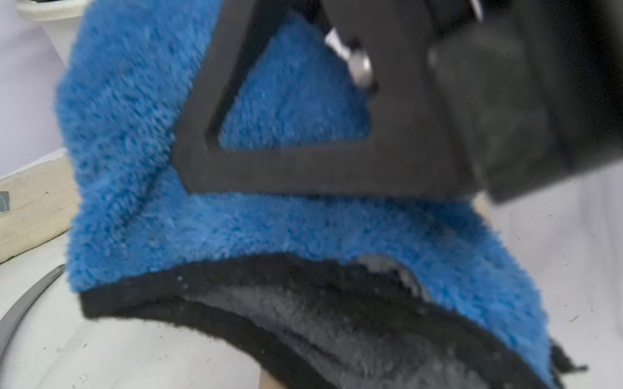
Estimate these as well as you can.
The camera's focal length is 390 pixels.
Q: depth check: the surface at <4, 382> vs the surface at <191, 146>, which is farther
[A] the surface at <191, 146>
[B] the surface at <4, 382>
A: B
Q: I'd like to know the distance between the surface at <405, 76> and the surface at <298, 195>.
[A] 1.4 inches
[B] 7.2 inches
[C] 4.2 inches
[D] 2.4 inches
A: A
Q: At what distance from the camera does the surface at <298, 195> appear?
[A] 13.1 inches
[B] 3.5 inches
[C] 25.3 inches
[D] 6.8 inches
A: B
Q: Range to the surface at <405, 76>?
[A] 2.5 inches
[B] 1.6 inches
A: A
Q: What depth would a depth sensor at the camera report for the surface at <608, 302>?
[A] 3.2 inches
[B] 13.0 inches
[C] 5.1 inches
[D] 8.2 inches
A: D
